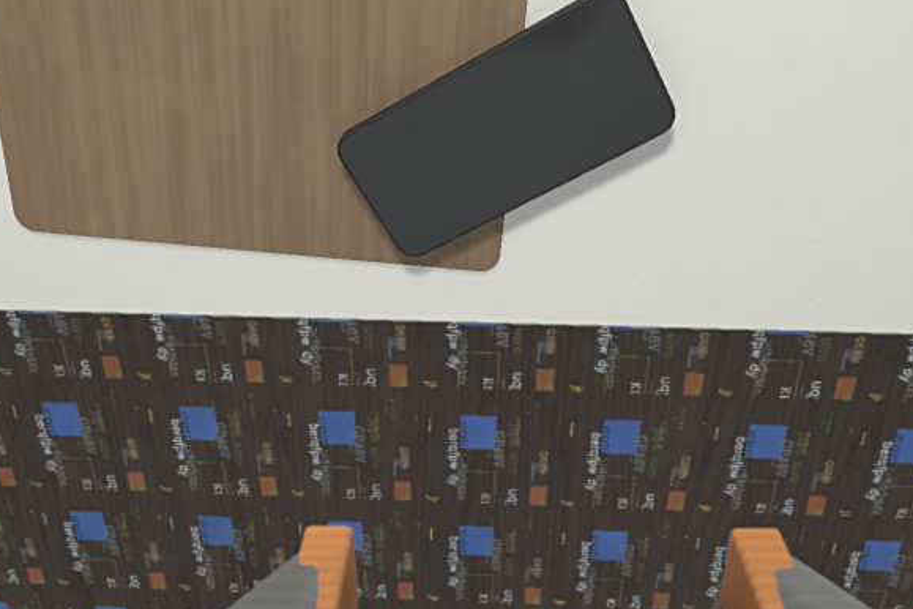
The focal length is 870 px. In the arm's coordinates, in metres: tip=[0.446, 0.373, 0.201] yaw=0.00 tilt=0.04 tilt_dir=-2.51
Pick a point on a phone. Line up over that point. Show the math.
Phone: at (510, 125)
Spot straight below the gripper: (519, 123)
Offset right in the image ≈ -0.005 m
Offset up in the image ≈ -0.001 m
Image right, in the arm's axes = (cos(yaw), sin(yaw)) = (cos(0.00), sin(0.00)) = (1.000, 0.000)
Image up, in the arm's axes = (-sin(yaw), cos(yaw)) = (0.000, 1.000)
Move = offset right × image right + offset up × image up = -0.005 × (1.000, 0.000) + (-0.001) × (0.000, 1.000) = (-0.005, -0.001) m
Goal = tip + move = (0.446, 0.373) + (-0.005, -0.001) = (0.441, 0.372) m
Length of the move = √((-0.005)² + (-0.001)²) = 0.005 m
Lined up before moving (within 0.02 m)? 0.005 < 0.02, so yes
